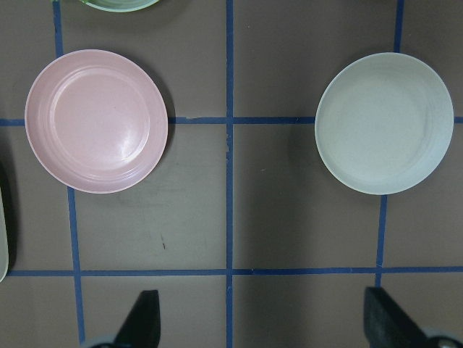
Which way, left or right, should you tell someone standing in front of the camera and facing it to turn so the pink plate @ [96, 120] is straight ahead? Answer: Right.
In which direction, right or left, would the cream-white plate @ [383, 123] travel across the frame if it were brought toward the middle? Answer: Left.
